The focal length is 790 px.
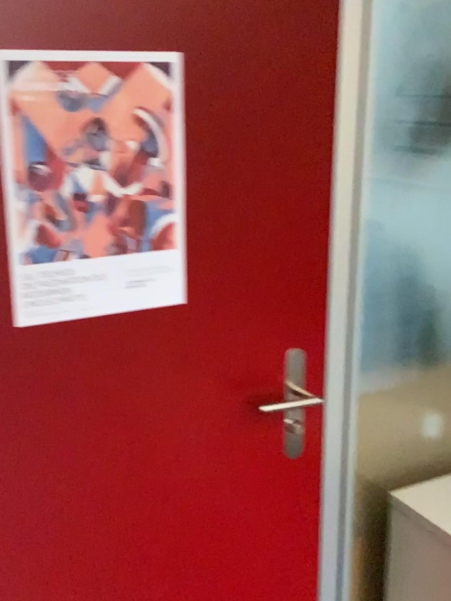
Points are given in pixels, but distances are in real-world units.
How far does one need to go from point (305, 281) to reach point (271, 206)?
0.16 meters

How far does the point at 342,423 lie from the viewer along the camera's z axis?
1589 mm

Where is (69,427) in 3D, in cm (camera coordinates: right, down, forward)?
(-26, 21, 133)

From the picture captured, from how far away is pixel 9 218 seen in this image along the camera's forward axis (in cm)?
120

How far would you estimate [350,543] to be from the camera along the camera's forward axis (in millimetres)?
1718

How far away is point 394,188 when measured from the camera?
2.89 m

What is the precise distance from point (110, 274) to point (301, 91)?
1.51ft

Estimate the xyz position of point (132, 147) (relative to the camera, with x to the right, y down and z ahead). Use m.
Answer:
(-0.15, -0.24, 1.26)

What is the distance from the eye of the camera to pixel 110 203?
1261mm

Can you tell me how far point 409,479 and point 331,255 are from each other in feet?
2.40

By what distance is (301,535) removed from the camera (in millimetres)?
1635

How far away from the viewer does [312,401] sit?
1557 mm

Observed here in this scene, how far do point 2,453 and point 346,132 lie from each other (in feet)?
2.68

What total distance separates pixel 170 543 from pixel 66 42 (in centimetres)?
90

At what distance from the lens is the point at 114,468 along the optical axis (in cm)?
139

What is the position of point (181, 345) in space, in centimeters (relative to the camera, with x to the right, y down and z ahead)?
(-8, 8, 139)

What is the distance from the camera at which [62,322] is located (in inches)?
50.3
